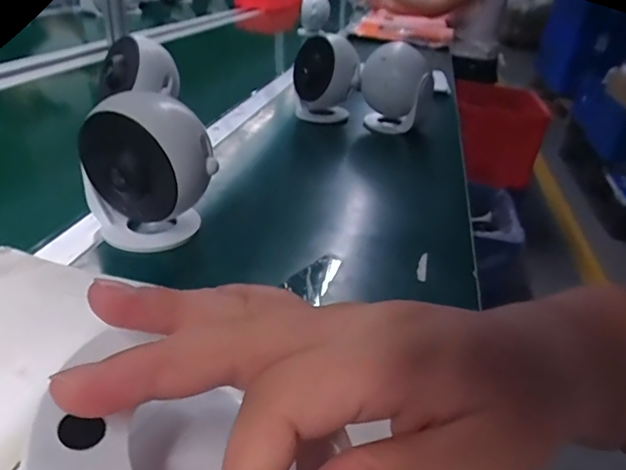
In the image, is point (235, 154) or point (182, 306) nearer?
point (182, 306)

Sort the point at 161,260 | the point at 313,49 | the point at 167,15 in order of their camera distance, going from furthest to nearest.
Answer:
1. the point at 167,15
2. the point at 313,49
3. the point at 161,260

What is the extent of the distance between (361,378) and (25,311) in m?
0.32

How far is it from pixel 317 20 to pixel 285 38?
63.7 centimetres

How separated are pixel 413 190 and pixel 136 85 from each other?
1.285 feet

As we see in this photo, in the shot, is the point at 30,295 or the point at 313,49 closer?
the point at 30,295

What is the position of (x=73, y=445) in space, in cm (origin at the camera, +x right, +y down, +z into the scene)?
(-5.7, 5.0, 11.4)

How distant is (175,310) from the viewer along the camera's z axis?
0.13 meters

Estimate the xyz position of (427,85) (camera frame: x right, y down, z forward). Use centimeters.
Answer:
(17.4, -22.7, 72.5)

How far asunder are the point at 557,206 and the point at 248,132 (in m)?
1.77

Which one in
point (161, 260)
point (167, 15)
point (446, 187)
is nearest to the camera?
point (161, 260)

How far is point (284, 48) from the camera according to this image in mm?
2092

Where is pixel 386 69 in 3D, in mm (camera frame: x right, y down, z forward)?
(109, -247, 713)

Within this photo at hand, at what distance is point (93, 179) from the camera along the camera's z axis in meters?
0.44

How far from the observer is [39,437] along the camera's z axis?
0.11 meters

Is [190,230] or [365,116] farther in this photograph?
[365,116]

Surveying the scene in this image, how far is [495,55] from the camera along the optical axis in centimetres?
207.7

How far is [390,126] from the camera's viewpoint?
78.0 centimetres

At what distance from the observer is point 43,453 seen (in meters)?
0.11

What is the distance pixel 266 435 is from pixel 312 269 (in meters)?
0.32

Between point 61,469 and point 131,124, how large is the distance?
12.71 inches

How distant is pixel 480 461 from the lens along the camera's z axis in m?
0.12

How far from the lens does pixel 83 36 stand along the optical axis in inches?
62.41
